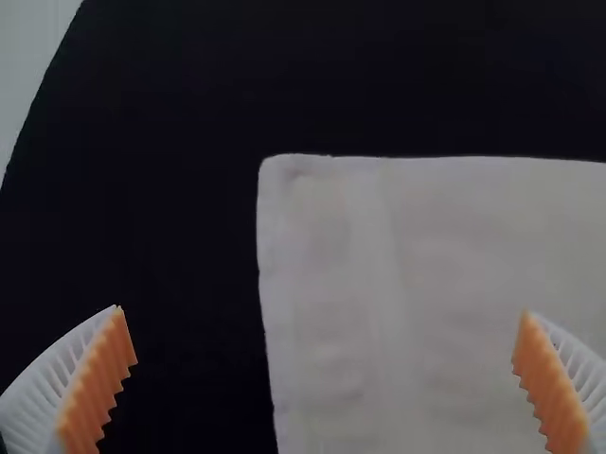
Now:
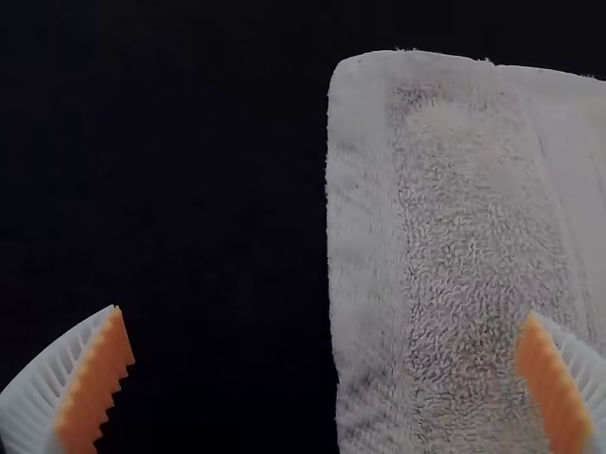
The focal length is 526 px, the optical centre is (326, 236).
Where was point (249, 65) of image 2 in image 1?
[225, 163]
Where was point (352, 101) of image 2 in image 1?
[268, 178]
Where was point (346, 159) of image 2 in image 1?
[265, 201]
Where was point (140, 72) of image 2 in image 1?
[175, 164]
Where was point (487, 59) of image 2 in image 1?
[328, 155]
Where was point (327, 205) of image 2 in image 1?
[257, 218]
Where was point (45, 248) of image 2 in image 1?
[140, 236]
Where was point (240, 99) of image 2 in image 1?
[222, 178]
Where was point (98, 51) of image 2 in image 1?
[151, 151]
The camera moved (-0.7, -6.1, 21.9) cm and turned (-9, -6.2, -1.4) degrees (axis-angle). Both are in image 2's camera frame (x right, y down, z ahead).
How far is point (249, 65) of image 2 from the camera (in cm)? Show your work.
Same point in image 1: (225, 163)
Lens distortion: too large to triangulate
Estimated depth ≈ 16.2 cm
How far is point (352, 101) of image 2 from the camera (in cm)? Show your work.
Same point in image 1: (268, 178)
Lens distortion: small
Corrected for the turn = (268, 178) rotated by (9, 6.2, 1.4) degrees = (327, 92)
Parallax in x = 327 − 352 = -25 px
Pixels from centre = 327 − 326 = 1 px
Depth = (focal length × move right − pixels from centre × move ahead) / parallax = (526 × (-0.7) − 1 × 21.9) / (-25) = (-368.2 − 21.9) / (-25) = -390.1 / (-25) = 15.6 cm
